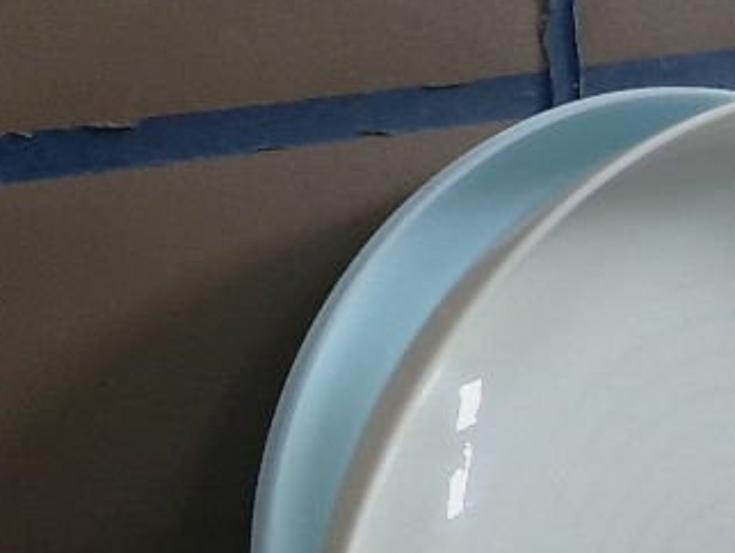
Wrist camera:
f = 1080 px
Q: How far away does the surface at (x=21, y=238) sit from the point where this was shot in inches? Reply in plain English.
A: Approximately 8.1 inches.
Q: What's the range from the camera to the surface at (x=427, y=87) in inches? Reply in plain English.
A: Roughly 9.3 inches from the viewpoint.
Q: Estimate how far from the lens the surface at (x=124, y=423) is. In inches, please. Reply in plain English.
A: 8.6 inches.
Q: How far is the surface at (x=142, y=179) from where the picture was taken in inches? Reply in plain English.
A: 8.4 inches, roughly.
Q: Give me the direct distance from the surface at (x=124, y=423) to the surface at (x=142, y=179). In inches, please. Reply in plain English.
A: Close to 2.0 inches.
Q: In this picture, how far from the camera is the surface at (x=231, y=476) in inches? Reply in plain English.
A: About 9.0 inches.
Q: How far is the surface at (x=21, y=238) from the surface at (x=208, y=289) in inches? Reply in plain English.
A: About 1.6 inches apart.
